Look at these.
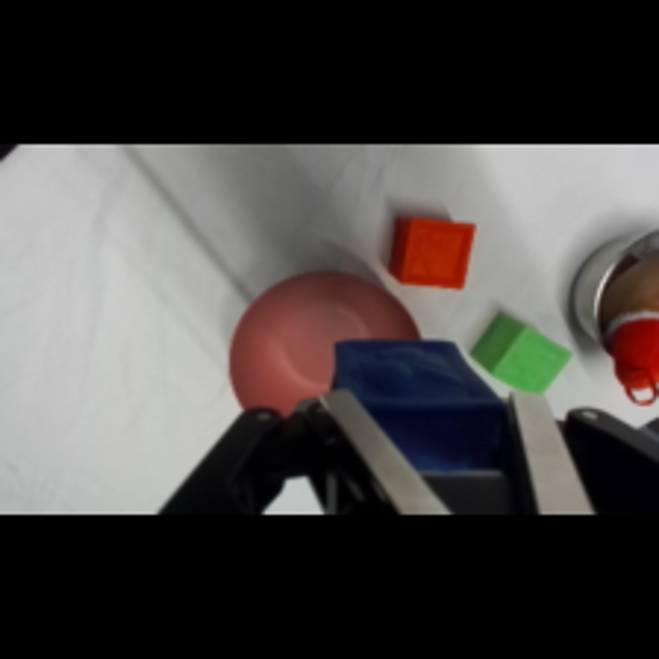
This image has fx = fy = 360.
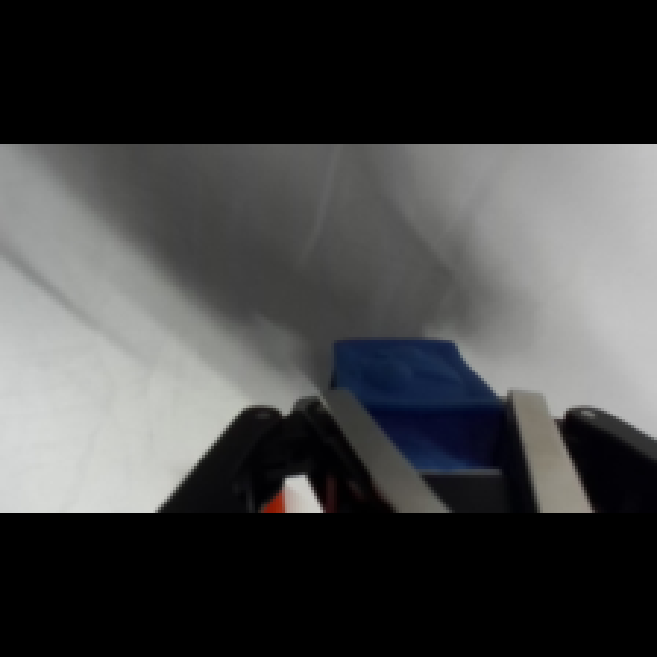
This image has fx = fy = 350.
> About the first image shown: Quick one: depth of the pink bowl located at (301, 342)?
about 363 millimeters
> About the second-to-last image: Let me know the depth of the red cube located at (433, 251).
about 297 millimeters
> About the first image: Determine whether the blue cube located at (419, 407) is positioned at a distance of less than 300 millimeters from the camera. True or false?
true
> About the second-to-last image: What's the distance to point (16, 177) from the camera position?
about 312 millimeters
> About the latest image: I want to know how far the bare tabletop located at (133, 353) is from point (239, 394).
about 58 millimeters
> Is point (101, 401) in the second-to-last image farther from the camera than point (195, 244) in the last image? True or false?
true
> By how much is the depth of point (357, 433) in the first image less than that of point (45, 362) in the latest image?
96 millimeters
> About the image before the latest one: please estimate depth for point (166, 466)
about 400 millimeters
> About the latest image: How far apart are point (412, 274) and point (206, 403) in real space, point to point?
about 129 millimeters
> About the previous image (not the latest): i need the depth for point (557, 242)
about 347 millimeters
